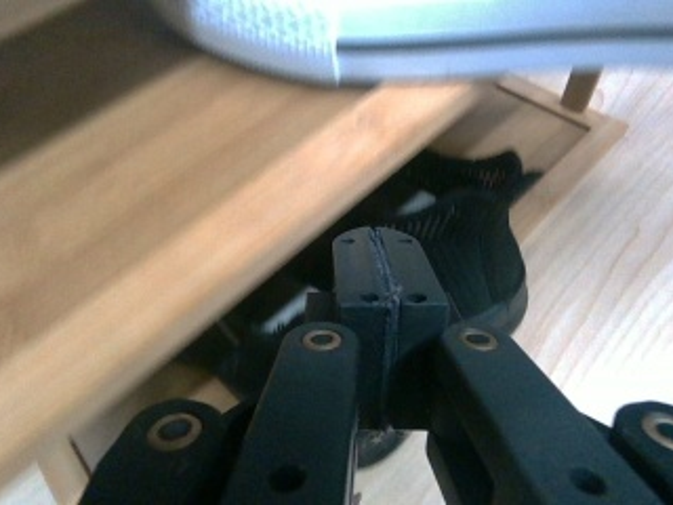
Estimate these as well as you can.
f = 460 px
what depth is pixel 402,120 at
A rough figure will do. Approximately 0.13m
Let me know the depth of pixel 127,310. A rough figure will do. Approximately 0.10m
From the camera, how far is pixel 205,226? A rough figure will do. Approximately 0.12m
